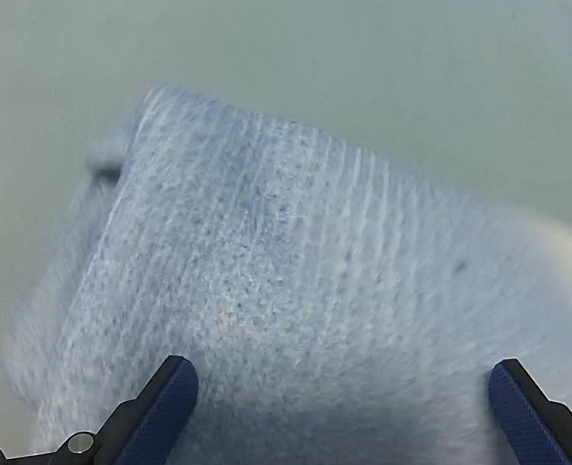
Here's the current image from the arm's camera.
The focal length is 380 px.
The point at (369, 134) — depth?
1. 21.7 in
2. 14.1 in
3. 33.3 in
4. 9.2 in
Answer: 4
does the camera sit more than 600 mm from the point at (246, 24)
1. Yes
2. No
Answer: 2
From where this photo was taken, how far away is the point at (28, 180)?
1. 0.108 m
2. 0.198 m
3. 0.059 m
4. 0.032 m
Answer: 2
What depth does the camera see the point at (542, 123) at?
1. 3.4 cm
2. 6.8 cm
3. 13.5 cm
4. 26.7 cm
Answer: 4
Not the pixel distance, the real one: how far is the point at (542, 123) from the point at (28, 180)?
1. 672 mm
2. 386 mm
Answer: 2
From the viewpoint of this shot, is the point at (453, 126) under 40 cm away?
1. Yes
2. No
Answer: 1
